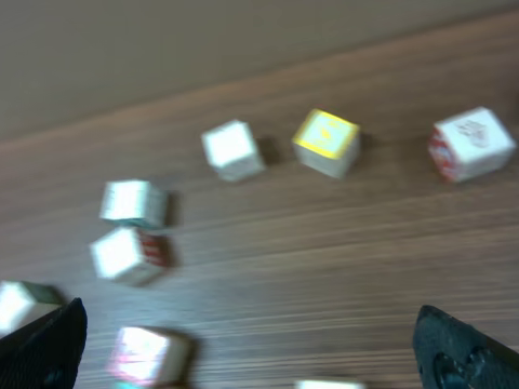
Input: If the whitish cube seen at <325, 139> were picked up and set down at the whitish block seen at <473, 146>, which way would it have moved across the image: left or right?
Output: Right.
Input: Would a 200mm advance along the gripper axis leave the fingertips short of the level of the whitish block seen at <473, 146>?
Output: No.
